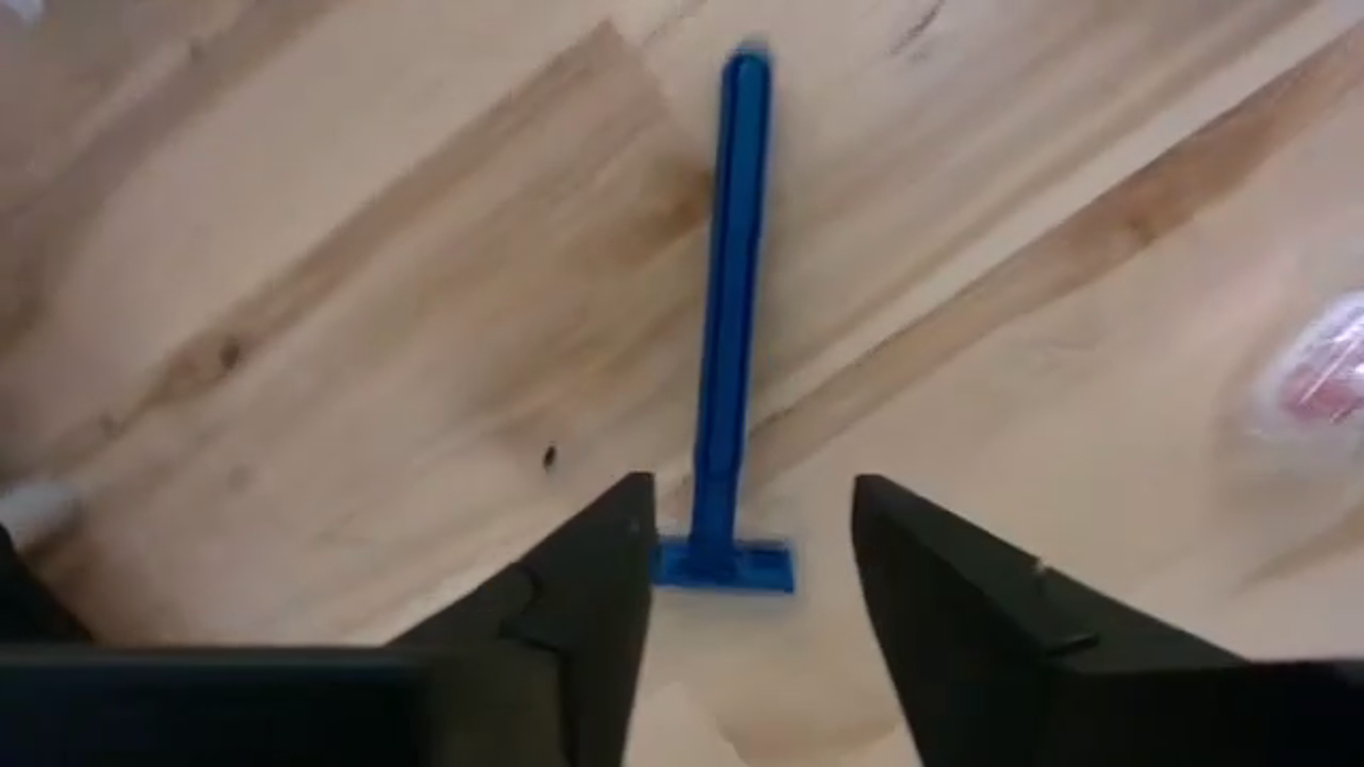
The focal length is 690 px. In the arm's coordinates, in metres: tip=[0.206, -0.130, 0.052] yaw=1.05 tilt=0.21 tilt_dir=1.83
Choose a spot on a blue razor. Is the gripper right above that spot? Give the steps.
Blue razor: pixel (732, 299)
Going straight down, the gripper lands at: (709, 446)
Error right in the picture: about 0.005 m
Error up in the picture: about 0.030 m
Picture right, in the arm's axes = (cos(yaw), sin(yaw)) = (cos(1.05), sin(1.05)) = (0.498, 0.867)
Picture up, in the arm's axes = (-sin(yaw), cos(yaw)) = (-0.867, 0.498)
Move = error right * picture right + error up * picture up = 0.005 * (0.498, 0.867) + 0.030 * (-0.867, 0.498) = (-0.024, 0.019) m
New position = tip + move = (0.206, -0.130) + (-0.024, 0.019) = (0.182, -0.111) m
Length of the move = sqrt((-0.024)^2 + 0.019^2) = 0.031 m
Lined up (within 0.02 m)? 0.031 >= 0.02, so no
